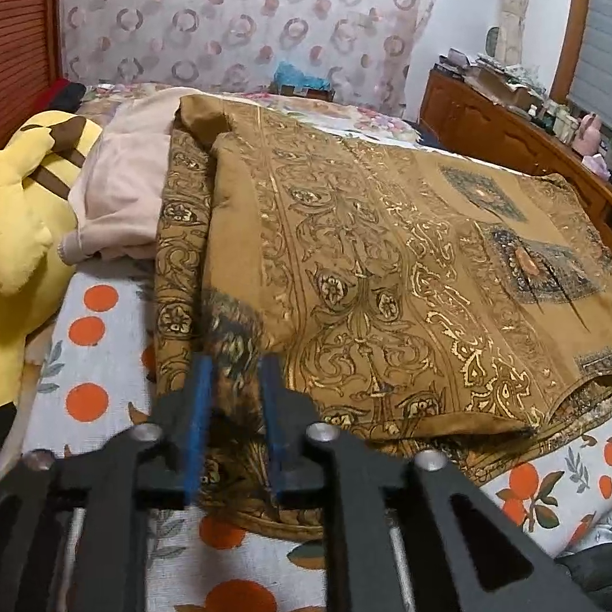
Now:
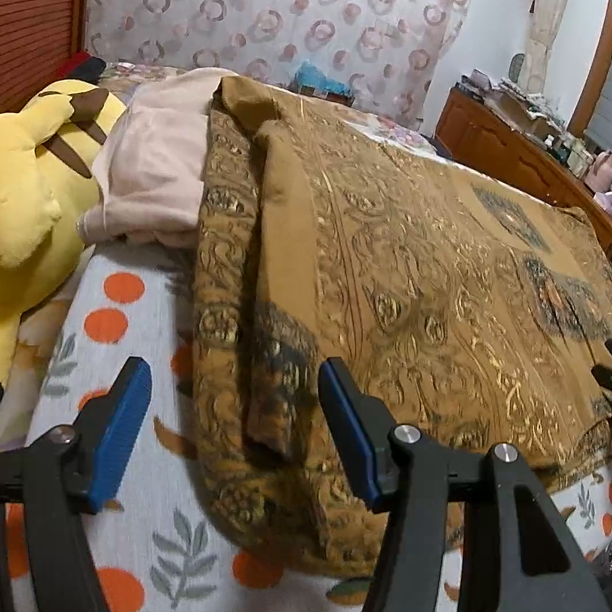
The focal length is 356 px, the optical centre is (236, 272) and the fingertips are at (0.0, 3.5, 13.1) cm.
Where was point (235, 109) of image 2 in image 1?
[193, 126]
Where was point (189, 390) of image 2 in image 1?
[154, 377]
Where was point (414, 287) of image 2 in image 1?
[362, 268]
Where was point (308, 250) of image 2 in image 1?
[251, 245]
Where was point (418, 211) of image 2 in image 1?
[372, 197]
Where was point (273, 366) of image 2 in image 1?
[215, 338]
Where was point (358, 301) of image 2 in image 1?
[302, 283]
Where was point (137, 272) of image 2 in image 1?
[112, 284]
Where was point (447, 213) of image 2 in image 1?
[408, 196]
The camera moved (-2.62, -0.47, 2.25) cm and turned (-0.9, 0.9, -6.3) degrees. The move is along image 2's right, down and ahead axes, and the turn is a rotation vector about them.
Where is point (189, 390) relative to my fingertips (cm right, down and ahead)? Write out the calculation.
Same point in image 1: (154, 377)
Lens distortion: too large to triangulate
Depth by eye: about 13.9 cm
Right of the camera: about -1.9 cm
Down from the camera: about 4.8 cm
From the fingertips = (right, down, depth) - fingertips = (-1.9, 4.8, 13.9) - (0.0, 3.5, 13.1) = (-1.9, 1.3, 0.8) cm
Between the fingers? maybe
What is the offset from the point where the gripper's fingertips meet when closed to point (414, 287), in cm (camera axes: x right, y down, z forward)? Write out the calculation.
Same point in image 1: (362, 268)
Lens distortion: too large to triangulate
Depth by eye: about 16.8 cm
Right of the camera: about 9.2 cm
Down from the camera: about 0.8 cm
From the fingertips = (right, down, depth) - fingertips = (9.2, 0.8, 16.8) - (0.0, 3.5, 13.1) = (9.2, -2.7, 3.7) cm
Between the fingers? no
